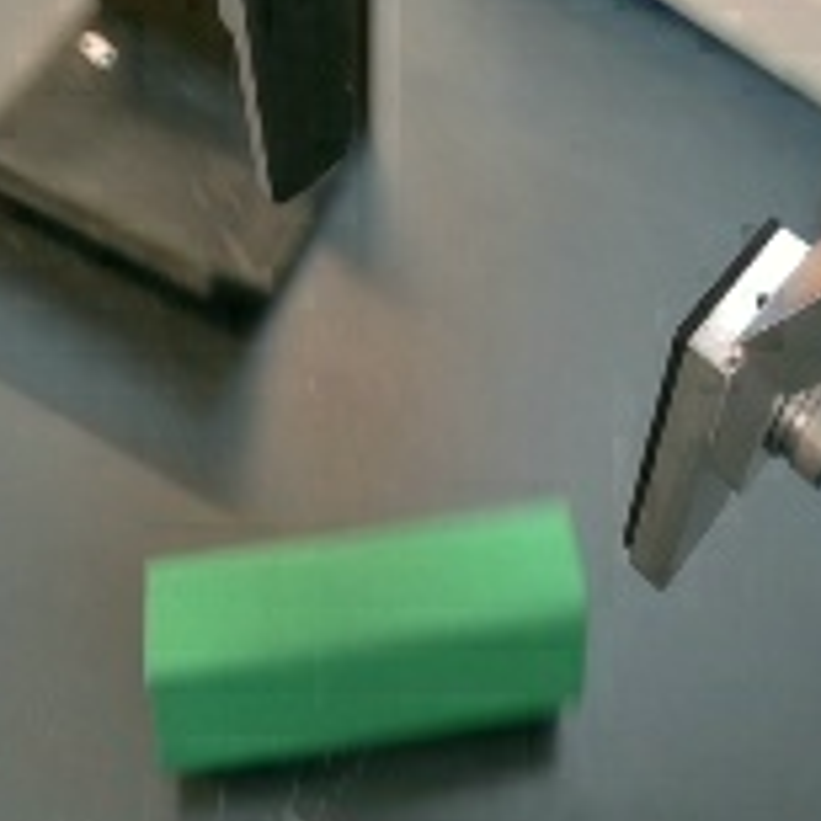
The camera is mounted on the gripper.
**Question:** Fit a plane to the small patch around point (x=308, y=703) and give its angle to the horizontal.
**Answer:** Approx. 63°.

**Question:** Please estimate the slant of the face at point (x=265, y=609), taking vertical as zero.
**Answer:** Approx. 89°.

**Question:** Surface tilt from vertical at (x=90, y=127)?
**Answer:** Approx. 90°.

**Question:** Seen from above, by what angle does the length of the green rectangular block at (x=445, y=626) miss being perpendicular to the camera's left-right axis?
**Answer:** Approx. 78°.

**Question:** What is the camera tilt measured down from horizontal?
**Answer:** Approx. 52°.

